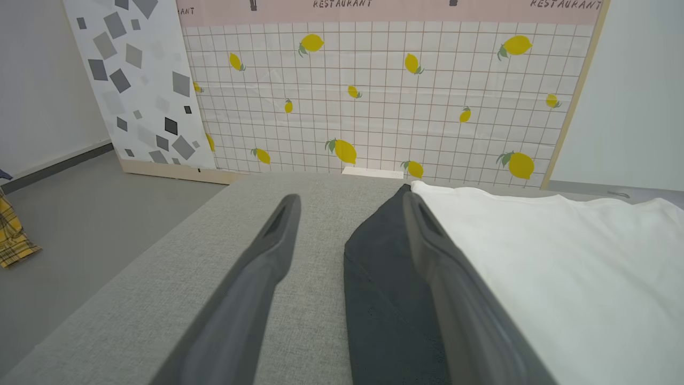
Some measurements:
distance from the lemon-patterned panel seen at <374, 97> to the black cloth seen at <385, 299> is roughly 744 millimeters
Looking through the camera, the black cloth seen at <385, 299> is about 218 millimeters away.
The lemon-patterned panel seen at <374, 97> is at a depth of 855 millimeters.
